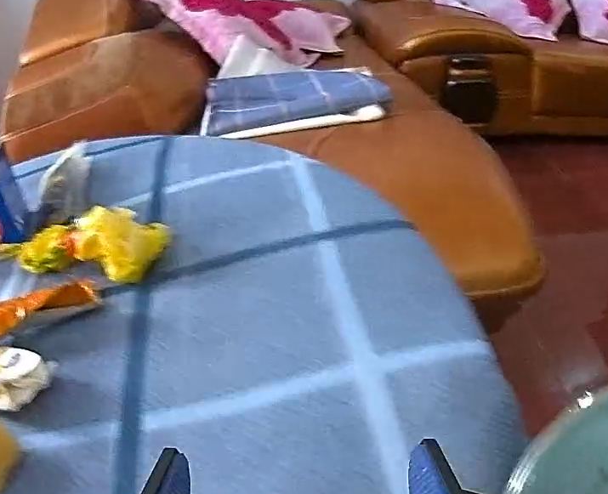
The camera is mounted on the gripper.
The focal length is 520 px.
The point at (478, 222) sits 798 mm from the camera.
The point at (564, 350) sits 1029 mm from the camera.
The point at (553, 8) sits 1856 mm from the camera.
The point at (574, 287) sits 1193 mm from the camera.
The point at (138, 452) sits 199 mm from the camera.
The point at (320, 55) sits 1663 mm from the camera.
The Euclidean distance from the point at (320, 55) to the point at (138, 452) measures 1636 mm.
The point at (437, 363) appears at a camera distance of 214 mm.
